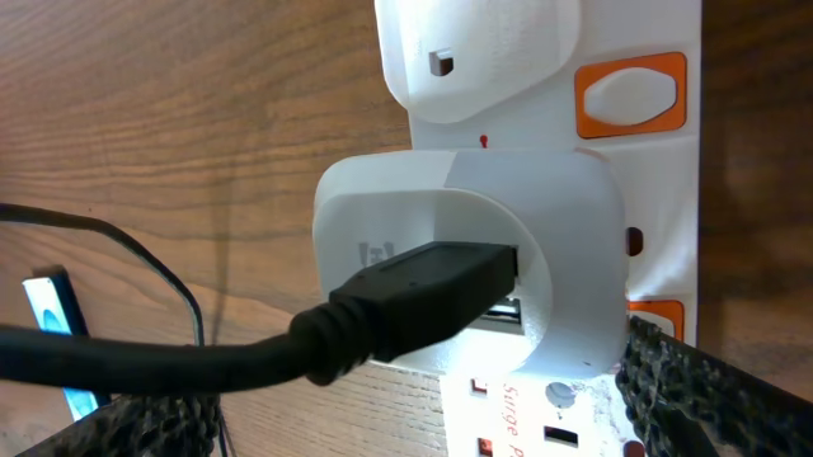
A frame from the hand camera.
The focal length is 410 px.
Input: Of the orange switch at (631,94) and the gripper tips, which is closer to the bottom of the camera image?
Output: the gripper tips
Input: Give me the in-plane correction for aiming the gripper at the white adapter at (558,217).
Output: 1.0 in right, 1.8 in up
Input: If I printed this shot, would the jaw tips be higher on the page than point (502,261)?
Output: no
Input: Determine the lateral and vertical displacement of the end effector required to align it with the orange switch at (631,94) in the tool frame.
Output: 1.9 in right, 2.4 in up
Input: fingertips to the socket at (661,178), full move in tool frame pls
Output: 2.2 in right, 1.7 in up, 0.5 in forward
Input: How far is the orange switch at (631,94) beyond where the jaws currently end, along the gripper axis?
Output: 0.6 in
